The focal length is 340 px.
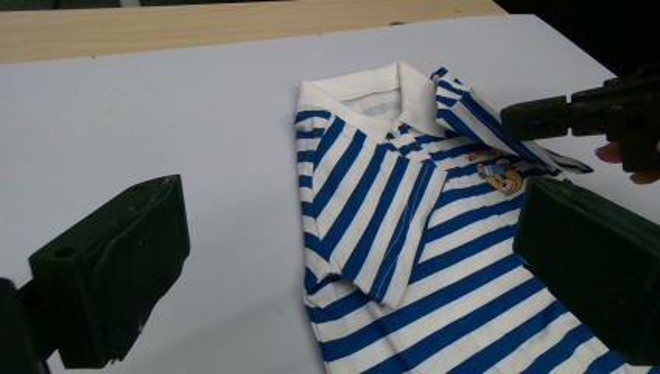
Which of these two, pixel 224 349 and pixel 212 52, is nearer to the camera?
pixel 224 349

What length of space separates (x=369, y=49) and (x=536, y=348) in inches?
11.47

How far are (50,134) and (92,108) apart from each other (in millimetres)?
31

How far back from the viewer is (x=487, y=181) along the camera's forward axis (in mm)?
272

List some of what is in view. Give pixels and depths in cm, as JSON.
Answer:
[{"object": "sleeve", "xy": [374, 226], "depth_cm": 21.6}]

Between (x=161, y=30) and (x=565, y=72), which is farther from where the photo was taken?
(x=565, y=72)

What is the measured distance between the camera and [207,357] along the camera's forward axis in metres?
0.16

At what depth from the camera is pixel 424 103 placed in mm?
302

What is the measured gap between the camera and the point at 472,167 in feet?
0.91

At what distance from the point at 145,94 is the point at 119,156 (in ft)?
0.19

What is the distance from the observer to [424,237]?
22.7 centimetres

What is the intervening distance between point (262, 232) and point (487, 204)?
171mm

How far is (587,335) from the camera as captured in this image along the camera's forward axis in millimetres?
212

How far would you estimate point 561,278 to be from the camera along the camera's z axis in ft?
0.25

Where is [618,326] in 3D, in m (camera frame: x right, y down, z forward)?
(0.055, 0.027, 0.064)

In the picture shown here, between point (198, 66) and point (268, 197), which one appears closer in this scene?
point (268, 197)

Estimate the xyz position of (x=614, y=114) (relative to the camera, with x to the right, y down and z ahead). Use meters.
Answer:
(0.160, -0.041, 0.188)

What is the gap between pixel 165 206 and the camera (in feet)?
0.26
